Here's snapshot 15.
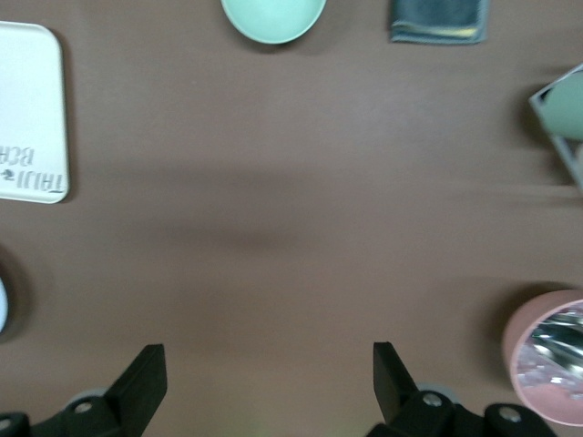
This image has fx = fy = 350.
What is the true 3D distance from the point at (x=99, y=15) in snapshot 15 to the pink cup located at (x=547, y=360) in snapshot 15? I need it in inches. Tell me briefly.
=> Best guess: 33.4 inches.
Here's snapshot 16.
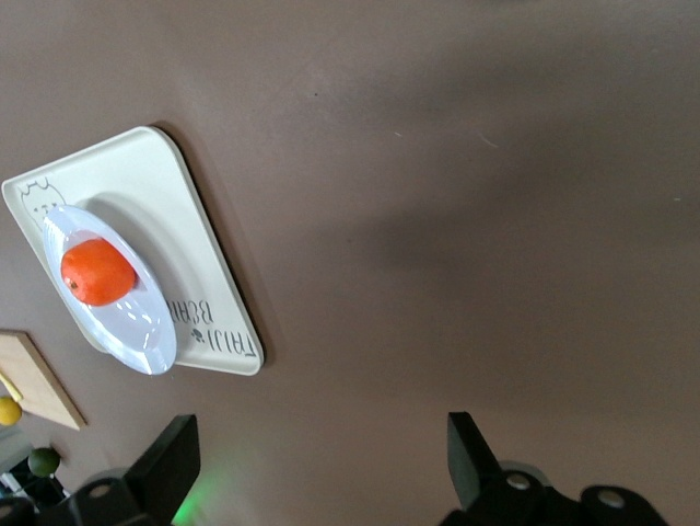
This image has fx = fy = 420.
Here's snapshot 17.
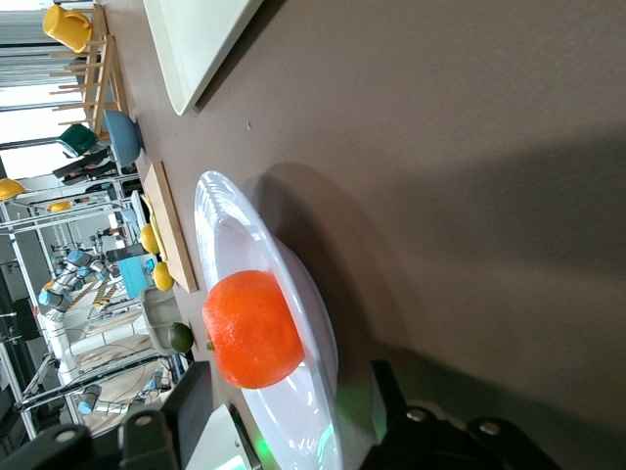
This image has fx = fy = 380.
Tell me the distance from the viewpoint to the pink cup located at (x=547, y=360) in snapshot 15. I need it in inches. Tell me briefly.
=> 21.2 inches.
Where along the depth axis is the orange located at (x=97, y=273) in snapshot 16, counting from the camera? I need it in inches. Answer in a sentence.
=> That's 17.7 inches.
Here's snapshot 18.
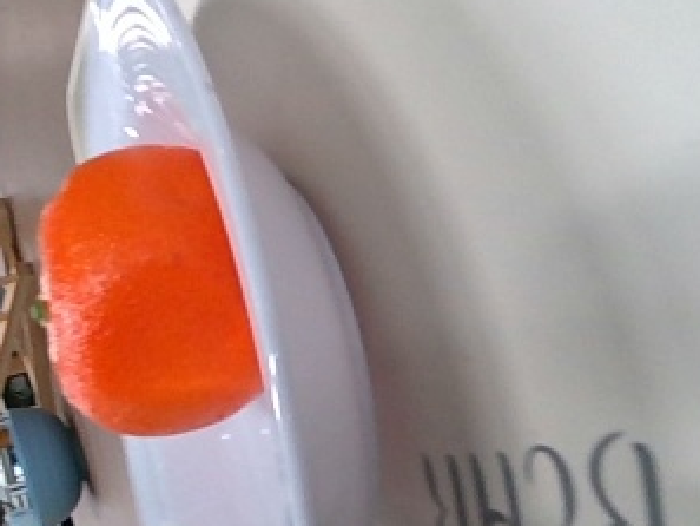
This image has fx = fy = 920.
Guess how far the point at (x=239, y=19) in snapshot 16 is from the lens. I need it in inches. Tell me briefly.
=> Approximately 11.3 inches.
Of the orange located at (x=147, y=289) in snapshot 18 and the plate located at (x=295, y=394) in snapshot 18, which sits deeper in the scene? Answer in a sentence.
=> The orange sits farther back.
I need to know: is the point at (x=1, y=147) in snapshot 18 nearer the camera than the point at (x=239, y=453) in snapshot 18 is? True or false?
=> false
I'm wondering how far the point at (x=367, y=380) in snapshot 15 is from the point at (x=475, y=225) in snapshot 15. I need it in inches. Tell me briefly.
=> Straight line: 12.5 inches.
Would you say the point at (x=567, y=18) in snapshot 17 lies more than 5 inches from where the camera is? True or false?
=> false
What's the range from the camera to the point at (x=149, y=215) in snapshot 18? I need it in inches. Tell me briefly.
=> Close to 7.9 inches.
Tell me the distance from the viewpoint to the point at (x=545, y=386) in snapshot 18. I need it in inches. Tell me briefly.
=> 6.2 inches or so.
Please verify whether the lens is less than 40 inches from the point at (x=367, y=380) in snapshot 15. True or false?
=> true
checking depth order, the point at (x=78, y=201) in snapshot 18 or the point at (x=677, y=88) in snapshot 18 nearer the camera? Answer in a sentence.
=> That's the point at (x=677, y=88) in snapshot 18.
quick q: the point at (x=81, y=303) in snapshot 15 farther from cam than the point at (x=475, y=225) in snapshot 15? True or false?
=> true
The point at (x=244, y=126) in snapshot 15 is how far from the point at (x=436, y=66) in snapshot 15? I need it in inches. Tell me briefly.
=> Straight line: 11.3 inches.
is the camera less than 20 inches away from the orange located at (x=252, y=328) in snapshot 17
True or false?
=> true
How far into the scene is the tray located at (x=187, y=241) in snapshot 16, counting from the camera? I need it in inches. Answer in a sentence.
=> The camera is 16.6 inches from the tray located at (x=187, y=241) in snapshot 16.
